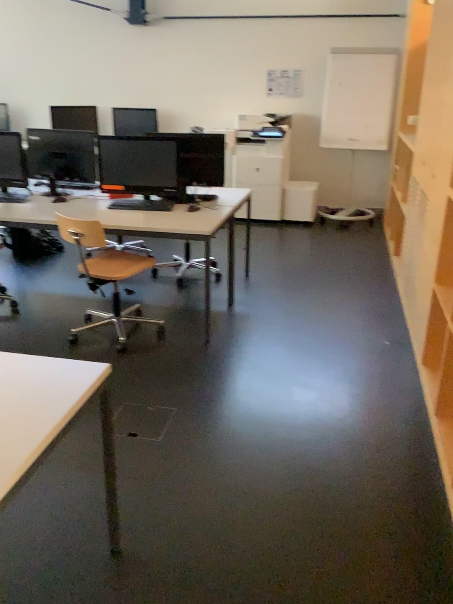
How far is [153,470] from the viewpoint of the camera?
2.49m

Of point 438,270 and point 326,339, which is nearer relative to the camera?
point 438,270

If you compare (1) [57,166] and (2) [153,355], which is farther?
(1) [57,166]

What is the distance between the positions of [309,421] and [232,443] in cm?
42

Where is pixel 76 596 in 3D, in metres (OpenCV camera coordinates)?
(-0.48, 0.95, 1.88)

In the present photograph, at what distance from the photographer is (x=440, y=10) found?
353 cm

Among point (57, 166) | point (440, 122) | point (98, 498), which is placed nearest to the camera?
point (98, 498)

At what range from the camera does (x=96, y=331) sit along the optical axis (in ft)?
11.8

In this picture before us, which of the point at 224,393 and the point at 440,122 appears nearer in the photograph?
the point at 224,393

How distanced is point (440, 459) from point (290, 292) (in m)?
2.11

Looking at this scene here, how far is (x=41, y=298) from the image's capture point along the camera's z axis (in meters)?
4.38

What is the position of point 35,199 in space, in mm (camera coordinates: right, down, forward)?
(-1305, -700, 3939)

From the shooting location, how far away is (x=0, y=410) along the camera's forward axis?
1569 millimetres

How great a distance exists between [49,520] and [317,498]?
1.04m

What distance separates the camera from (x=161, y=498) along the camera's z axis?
7.66 feet

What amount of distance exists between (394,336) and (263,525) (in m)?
1.96

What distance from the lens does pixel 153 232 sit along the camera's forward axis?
3.60 meters

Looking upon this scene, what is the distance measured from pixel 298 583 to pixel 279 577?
65mm

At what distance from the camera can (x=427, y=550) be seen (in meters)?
2.11

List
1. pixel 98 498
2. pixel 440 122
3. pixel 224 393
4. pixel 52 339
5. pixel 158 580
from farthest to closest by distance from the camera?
pixel 52 339, pixel 440 122, pixel 224 393, pixel 98 498, pixel 158 580

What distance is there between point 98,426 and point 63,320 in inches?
53.1

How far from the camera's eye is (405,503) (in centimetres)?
233

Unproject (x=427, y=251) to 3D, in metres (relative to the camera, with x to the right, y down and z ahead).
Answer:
(1.18, -0.30, 3.46)
